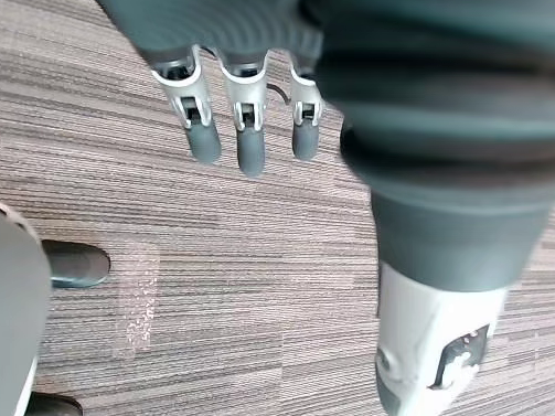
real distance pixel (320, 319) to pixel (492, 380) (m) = 0.638
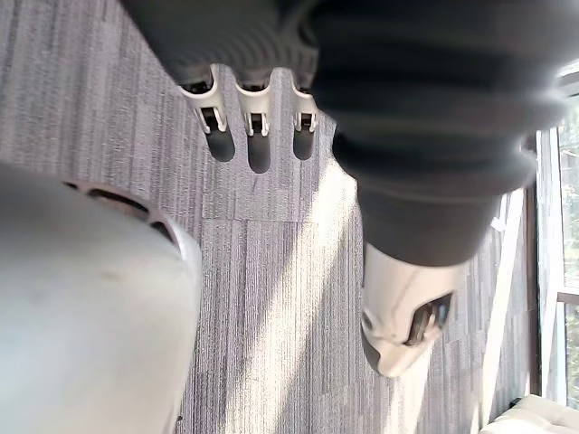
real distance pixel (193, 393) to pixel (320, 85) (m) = 0.625
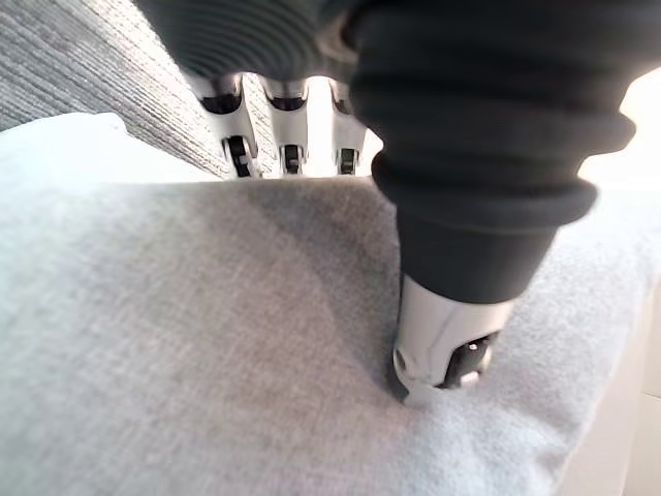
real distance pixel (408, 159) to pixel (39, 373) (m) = 0.109
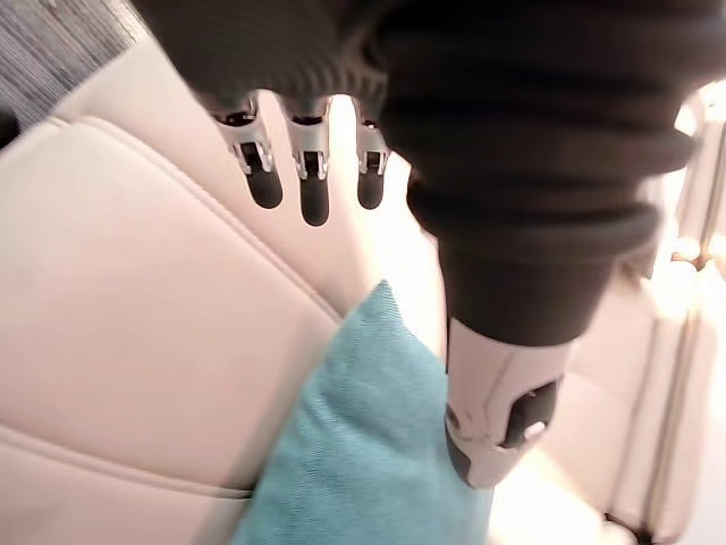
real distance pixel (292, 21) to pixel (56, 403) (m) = 0.244
